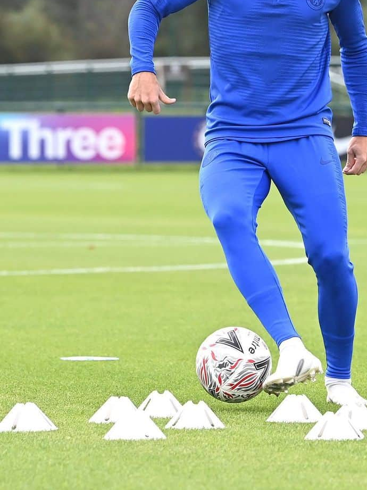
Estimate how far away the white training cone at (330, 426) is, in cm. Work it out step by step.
Edge pixels: (305, 435), (363, 435)
Physical size: about 21.3 cm
Size in the image = 363 - 305 = 58 px
Focal length: about 2910 px
Depth = focal length * physical size / size in the image = 2910 * 21.3 / 58 = 1068.7 cm
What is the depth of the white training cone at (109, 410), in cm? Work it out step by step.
Edge pixels: (91, 423), (129, 399)
Physical size: about 17.9 cm
Size in the image = sqrt((129 - 91)^2 + (423 - 399)^2) = 45 px
Depth = focal length * physical size / size in the image = 2910 * 17.9 / 45 = 1157.5 cm
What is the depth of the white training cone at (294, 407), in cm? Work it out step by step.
Edge pixels: (269, 416), (321, 416)
Physical size: about 20.8 cm
Size in the image = 321 - 269 = 52 px
Depth = focal length * physical size / size in the image = 2910 * 20.8 / 52 = 1164.0 cm
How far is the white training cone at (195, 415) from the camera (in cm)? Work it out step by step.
Edge pixels: (165, 426), (225, 426)
Physical size: about 22.8 cm
Size in the image = 225 - 165 = 60 px
Depth = focal length * physical size / size in the image = 2910 * 22.8 / 60 = 1105.8 cm
